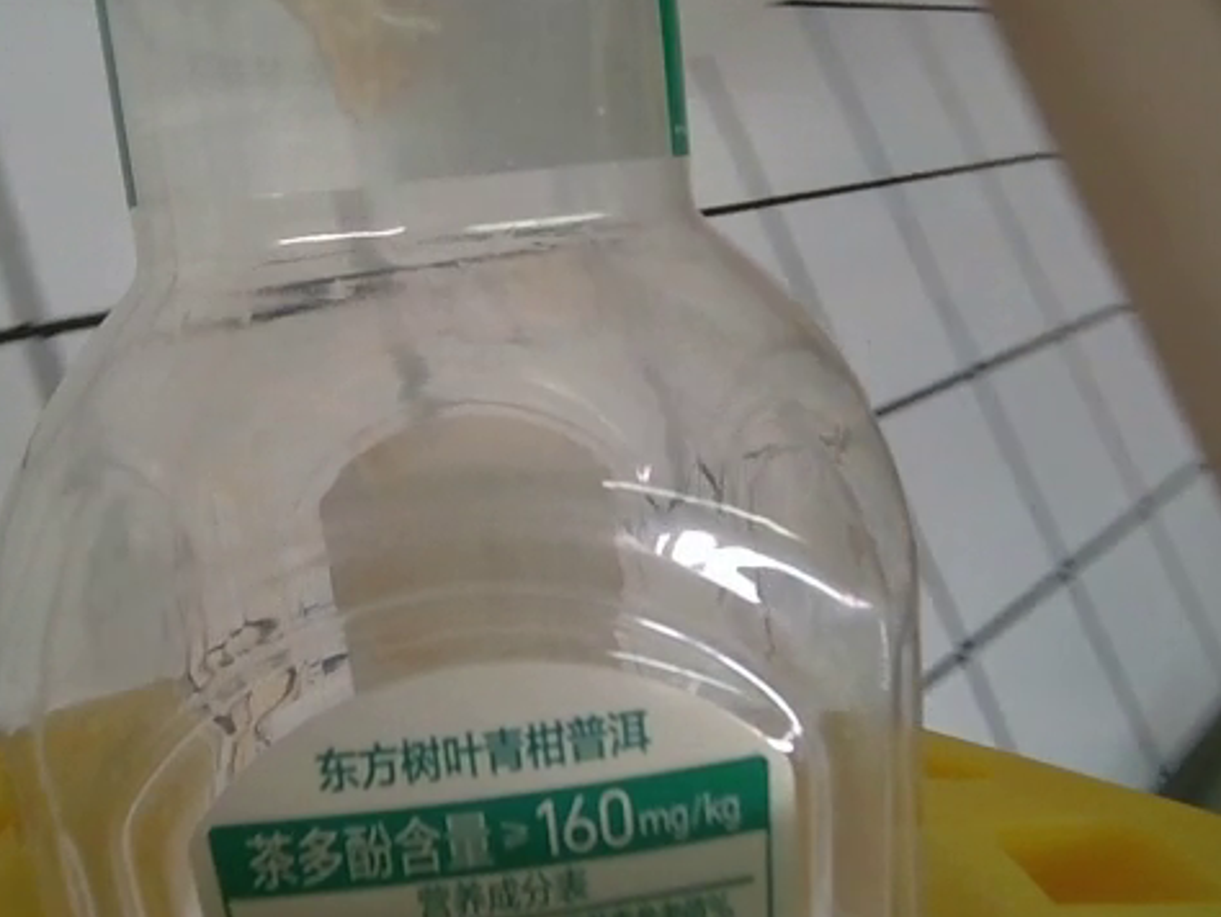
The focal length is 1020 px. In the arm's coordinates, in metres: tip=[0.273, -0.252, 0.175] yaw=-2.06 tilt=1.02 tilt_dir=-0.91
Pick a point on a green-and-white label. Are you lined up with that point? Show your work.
Green-and-white label: at (488, 859)
Going straight down, the gripper lands at: (80, 811)
Gap right in the picture ~ -0.023 m (measured in the arm's xy plane; from this camera angle, the point appears right of the landing spot)
Gap up in the picture ~ -0.009 m
Picture right, in the arm's axes = (cos(yaw), sin(yaw)) = (cos(-2.06), sin(-2.06)) = (-0.470, -0.883)
Picture up, in the arm's axes = (-sin(yaw), cos(yaw)) = (0.883, -0.470)
Move = gap right * picture right + gap up * picture up = -0.023 * (-0.470, -0.883) + (-0.009) * (0.883, -0.470) = (0.003, 0.025) m
Target = tip + move = (0.273, -0.252) + (0.003, 0.025) = (0.276, -0.227) m
Length of the move = sqrt(0.003**2 + 0.025**2) = 0.025 m
Lined up (within 0.02 m)? 0.025 >= 0.02, so no
